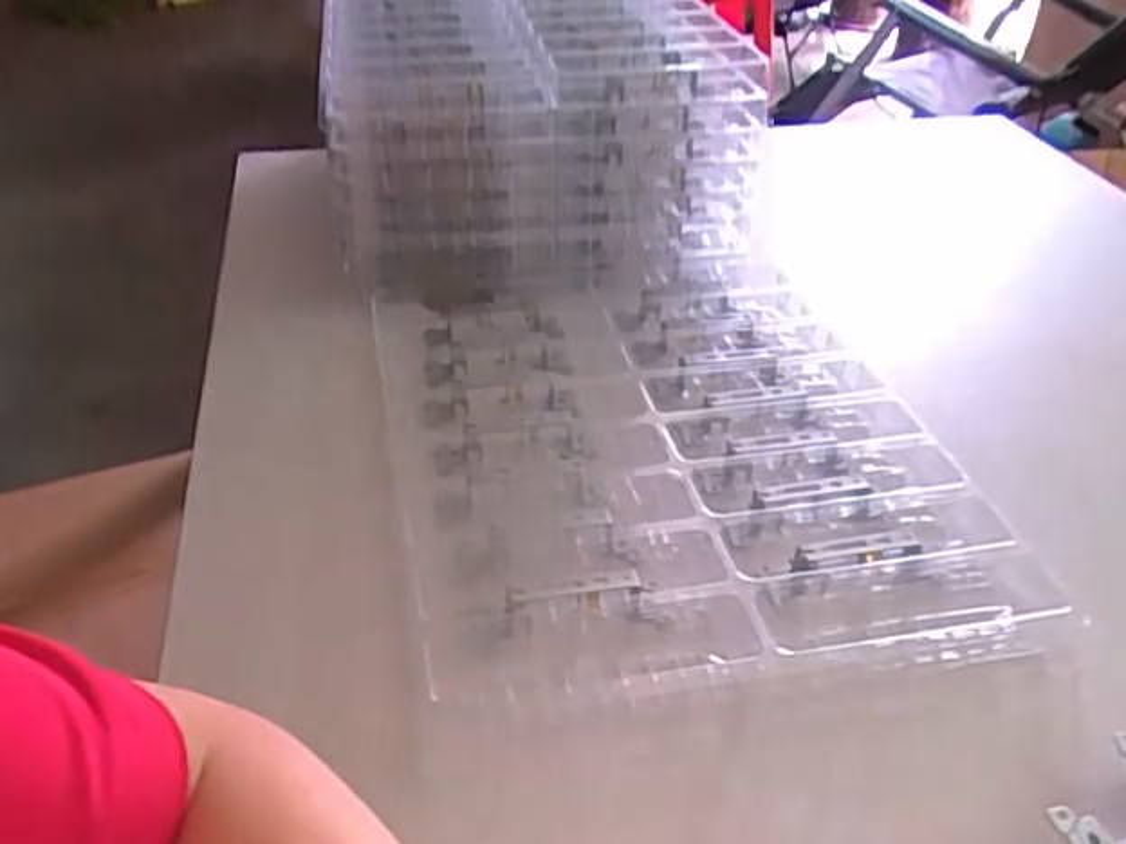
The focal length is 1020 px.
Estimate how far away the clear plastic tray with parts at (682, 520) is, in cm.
65.9
